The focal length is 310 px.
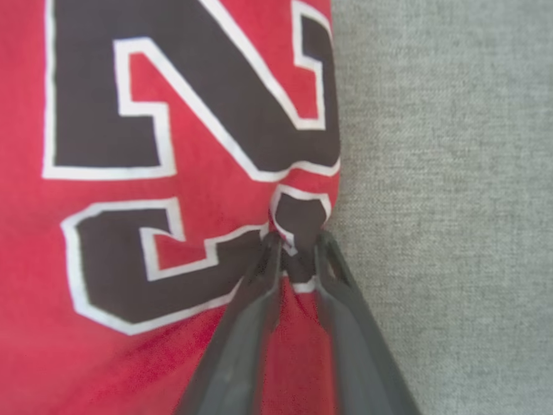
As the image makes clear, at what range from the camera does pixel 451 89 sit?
0.092 metres

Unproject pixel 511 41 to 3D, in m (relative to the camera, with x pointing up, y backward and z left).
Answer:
(0.052, -0.090, -0.072)

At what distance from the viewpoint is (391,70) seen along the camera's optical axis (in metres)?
0.095

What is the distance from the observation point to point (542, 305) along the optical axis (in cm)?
8.9

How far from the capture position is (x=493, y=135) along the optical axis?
0.090m

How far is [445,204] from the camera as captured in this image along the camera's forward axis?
93mm

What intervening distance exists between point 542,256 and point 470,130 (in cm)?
4.7

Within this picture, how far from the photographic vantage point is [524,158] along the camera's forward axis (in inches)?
3.49

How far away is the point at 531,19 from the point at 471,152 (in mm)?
45

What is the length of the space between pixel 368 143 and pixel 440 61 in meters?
0.033

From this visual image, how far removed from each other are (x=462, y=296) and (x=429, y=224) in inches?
1.05

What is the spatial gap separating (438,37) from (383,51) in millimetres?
17

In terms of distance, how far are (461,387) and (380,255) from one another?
0.055 meters

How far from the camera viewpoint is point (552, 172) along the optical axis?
3.44 inches

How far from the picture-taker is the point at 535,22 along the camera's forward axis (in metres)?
0.089

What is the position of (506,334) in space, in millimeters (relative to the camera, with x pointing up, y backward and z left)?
(-42, -91, -77)

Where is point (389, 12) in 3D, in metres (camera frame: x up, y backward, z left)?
(0.060, -0.095, -0.035)

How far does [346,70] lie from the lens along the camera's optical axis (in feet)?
0.318
